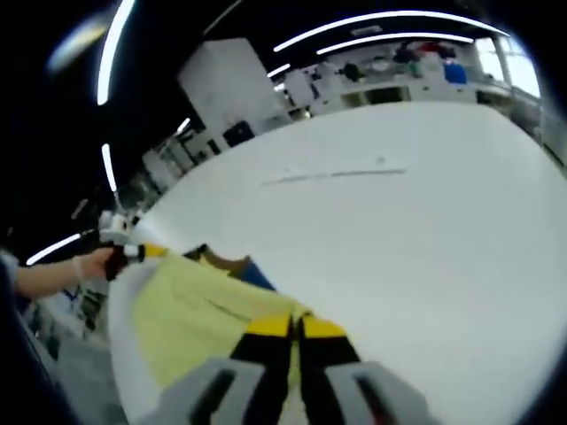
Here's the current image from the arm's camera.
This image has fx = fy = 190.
Is the distance from the camera to the spot at pixel <424, 320> smaller than the distance from the camera to the spot at pixel <148, 180>? Format: JSON
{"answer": true}
I want to know how far the spot at pixel <143, 168> is from the camera. (in metres) Format: JSON
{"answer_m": 3.77}
How far away from the viewer does the spot at pixel <252, 90> sit (metres)? Format: JSON
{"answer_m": 2.16}
Between the spot at pixel <229, 97> and the spot at pixel <207, 97>, what's the distance (metres)? Format: JSON
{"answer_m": 0.40}
Which is farther from the spot the photo was taken from, the spot at pixel <209, 169> or the spot at pixel <207, 97>? Format: JSON
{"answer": "spot at pixel <207, 97>"}
What is the distance between the camera and the spot at pixel <229, 97> (metres)? Format: JSON
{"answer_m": 2.10}
Please estimate how far the spot at pixel <209, 169> lies from the spot at pixel <148, 180>. (in metres) Format: JSON
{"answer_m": 4.77}
